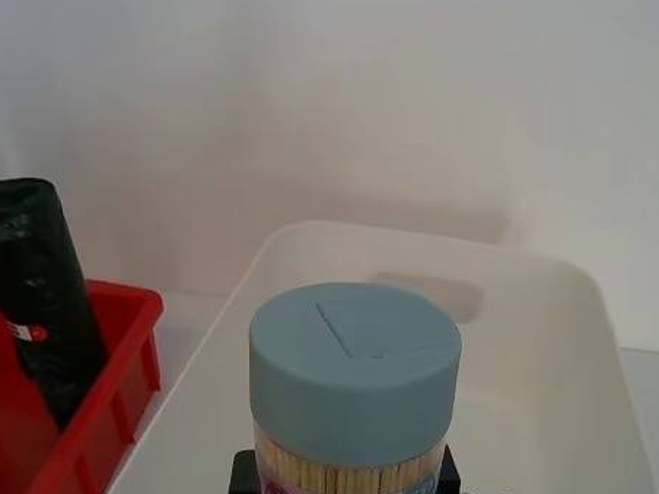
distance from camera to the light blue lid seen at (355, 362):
4.3 in
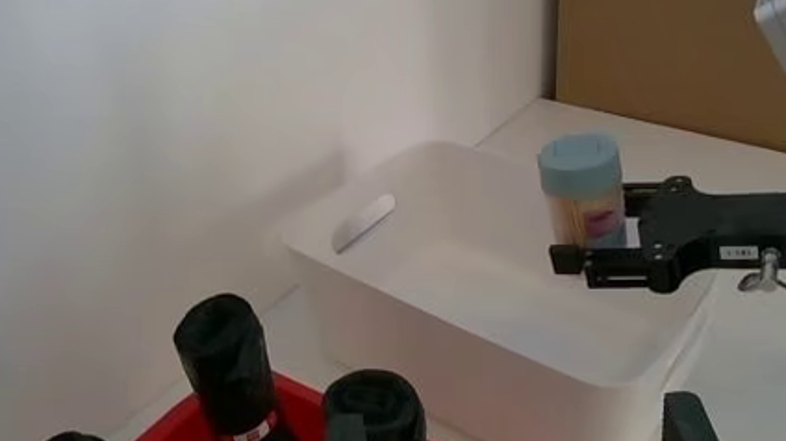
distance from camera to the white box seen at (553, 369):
16.6 in
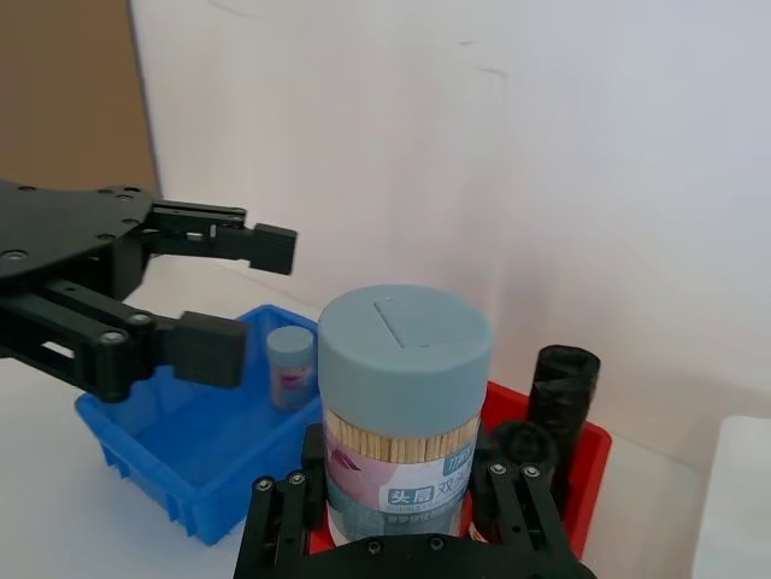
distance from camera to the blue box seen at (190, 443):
18.7 in
